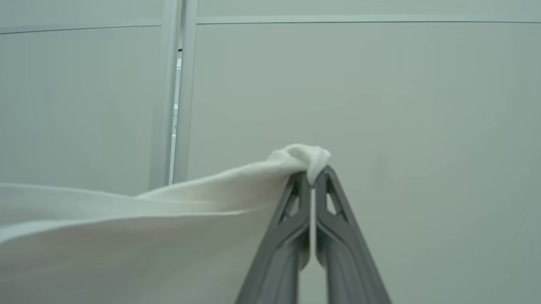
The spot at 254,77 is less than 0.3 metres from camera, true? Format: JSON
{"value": false}
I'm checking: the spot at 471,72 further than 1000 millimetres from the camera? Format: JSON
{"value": false}
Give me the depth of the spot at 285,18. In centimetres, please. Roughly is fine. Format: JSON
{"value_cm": 73}
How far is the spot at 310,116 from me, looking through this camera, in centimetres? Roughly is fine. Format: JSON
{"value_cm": 69}
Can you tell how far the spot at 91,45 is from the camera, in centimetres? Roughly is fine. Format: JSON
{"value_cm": 79}
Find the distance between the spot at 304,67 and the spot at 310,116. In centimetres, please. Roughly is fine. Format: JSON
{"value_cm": 11}
